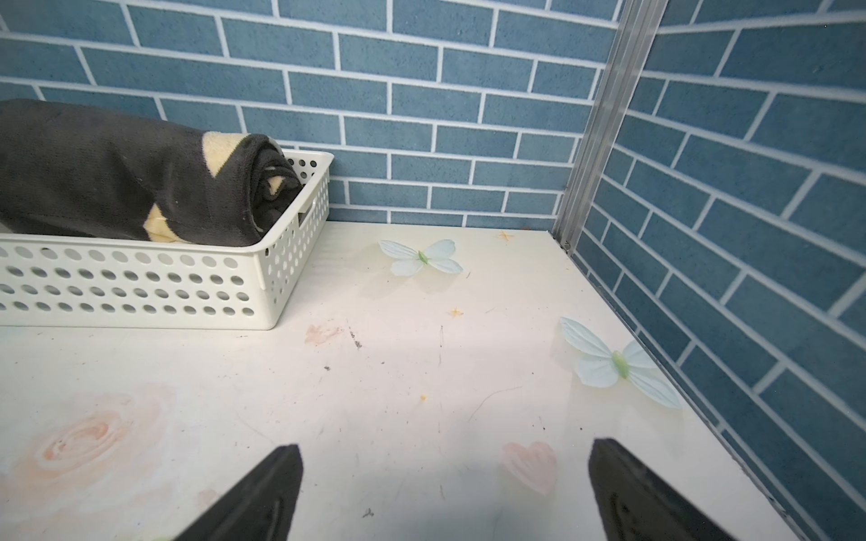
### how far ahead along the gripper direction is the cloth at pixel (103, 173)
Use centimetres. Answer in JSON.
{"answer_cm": 24.1}

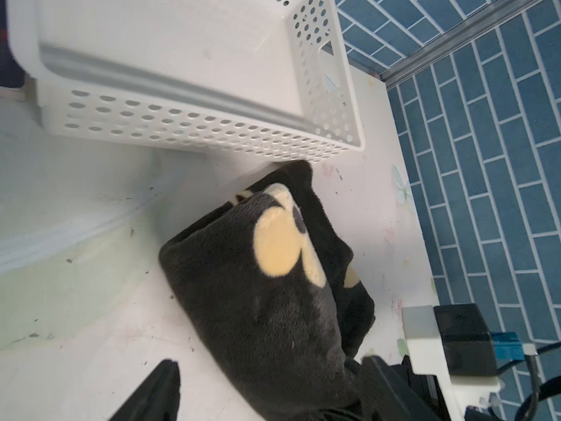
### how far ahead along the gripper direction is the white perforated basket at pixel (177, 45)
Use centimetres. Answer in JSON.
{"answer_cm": 26.6}

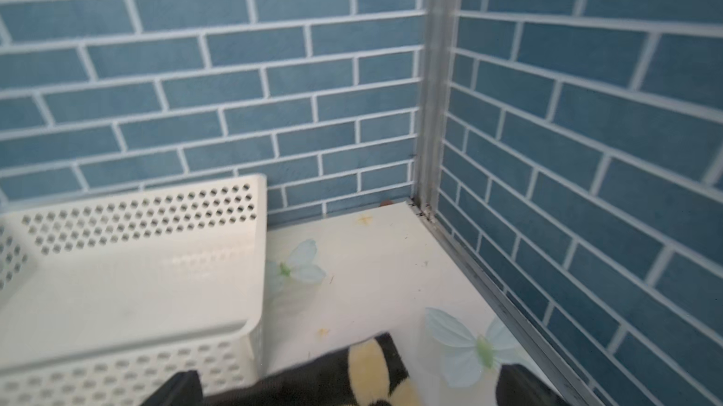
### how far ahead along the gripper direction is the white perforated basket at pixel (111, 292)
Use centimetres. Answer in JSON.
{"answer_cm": 23.1}

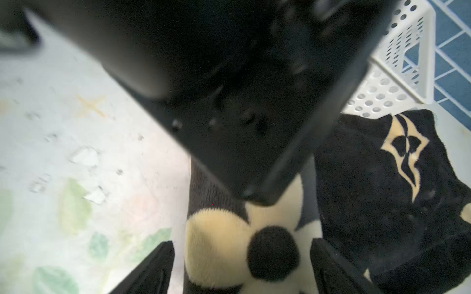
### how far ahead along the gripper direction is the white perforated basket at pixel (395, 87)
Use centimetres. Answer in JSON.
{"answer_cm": 15.3}

